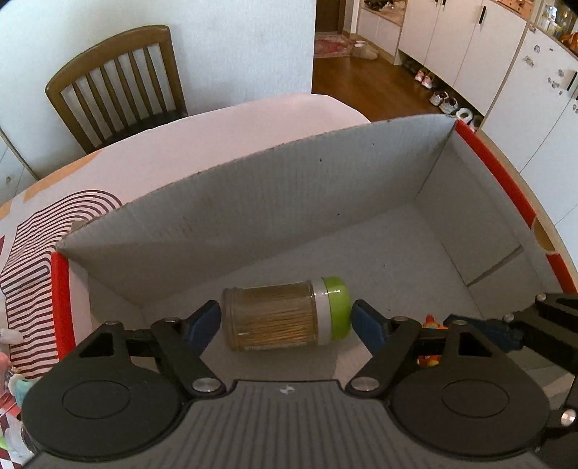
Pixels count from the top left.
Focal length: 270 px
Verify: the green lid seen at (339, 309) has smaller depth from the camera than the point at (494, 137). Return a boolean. True
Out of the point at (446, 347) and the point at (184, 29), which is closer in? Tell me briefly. Should be the point at (446, 347).
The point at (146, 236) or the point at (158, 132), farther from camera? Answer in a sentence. I think the point at (158, 132).
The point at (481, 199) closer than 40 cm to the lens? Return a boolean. True
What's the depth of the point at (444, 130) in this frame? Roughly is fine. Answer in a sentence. The point at (444, 130) sits about 16 cm away.
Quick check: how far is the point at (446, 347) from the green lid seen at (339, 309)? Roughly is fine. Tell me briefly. Roughly 8 cm in a straight line.
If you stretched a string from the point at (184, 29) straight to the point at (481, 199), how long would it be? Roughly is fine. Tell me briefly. Approximately 95 cm.
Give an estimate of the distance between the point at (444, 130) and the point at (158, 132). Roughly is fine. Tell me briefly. Looks like 32 cm.
